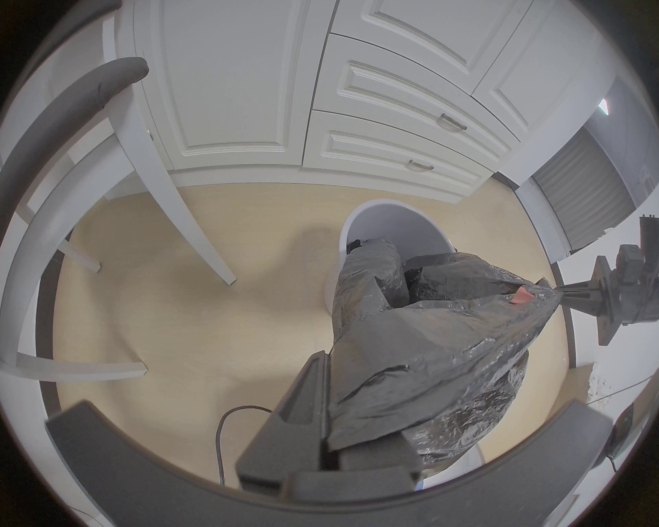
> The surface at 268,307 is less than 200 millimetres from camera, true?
No
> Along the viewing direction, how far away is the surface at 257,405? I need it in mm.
311 millimetres
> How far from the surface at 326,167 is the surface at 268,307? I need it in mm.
445 millimetres
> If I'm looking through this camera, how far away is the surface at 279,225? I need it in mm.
501 millimetres
